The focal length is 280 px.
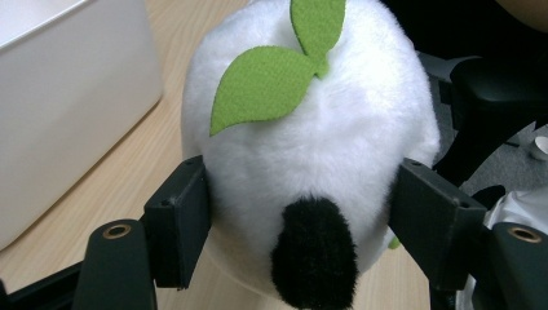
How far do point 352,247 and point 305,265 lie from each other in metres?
0.014

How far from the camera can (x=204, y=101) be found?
9.3cm

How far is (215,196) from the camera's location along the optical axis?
0.092 meters

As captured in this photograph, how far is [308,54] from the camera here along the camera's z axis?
0.083 meters

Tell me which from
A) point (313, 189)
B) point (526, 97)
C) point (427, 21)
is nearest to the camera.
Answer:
point (313, 189)

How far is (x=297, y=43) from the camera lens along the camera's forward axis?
8.8cm

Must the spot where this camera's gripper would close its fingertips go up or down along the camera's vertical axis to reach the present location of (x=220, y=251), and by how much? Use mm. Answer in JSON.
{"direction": "down", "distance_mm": 27}

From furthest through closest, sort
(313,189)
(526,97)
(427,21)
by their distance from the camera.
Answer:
(427,21) → (526,97) → (313,189)

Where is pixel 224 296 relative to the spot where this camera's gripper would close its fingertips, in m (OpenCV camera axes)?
(-0.051, 0.110, 0.119)

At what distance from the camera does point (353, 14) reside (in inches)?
3.67

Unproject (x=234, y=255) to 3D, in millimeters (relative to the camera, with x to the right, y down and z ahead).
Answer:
(-13, 34, 95)

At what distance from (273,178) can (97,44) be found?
0.215 meters

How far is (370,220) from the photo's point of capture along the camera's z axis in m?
0.090

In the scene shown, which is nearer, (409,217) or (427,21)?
(409,217)

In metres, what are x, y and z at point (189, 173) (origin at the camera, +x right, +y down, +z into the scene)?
(-0.026, 0.006, 0.085)

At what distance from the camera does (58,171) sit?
0.239m

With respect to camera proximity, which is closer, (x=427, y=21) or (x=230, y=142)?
(x=230, y=142)

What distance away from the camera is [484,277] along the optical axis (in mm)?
63

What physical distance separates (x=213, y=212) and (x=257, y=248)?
1.9 cm

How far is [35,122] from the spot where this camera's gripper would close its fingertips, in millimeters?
203

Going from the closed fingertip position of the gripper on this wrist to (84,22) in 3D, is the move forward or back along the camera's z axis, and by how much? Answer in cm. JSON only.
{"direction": "forward", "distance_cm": 8.6}

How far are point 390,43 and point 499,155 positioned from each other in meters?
1.497

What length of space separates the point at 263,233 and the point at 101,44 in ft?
0.726

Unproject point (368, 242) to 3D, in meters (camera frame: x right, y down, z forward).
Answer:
(0.031, 0.029, 0.093)

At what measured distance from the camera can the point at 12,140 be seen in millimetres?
190

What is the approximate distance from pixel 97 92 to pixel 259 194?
224 mm
